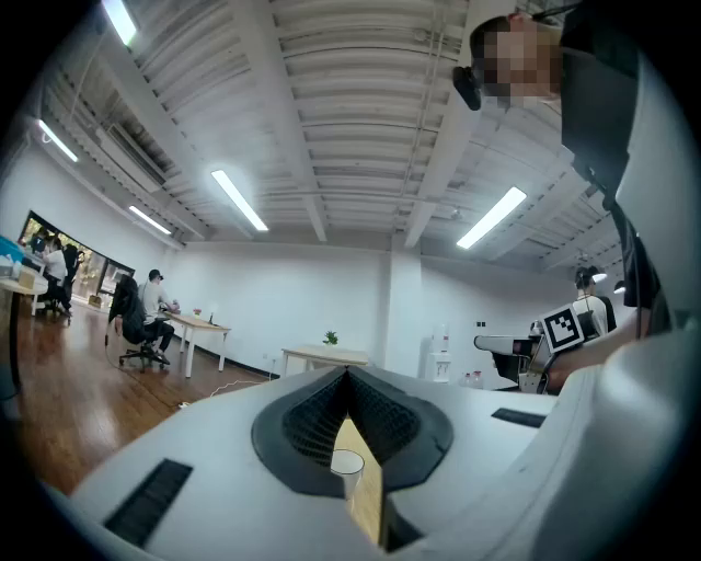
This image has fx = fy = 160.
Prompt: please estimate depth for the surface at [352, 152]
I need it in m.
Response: 1.659

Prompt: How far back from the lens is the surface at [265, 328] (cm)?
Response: 280.2

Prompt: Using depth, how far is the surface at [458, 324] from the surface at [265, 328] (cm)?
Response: 349.6

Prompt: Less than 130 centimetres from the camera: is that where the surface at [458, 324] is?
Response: no

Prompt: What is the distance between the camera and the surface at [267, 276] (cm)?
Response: 307.4

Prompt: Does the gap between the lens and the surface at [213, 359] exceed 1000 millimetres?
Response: yes

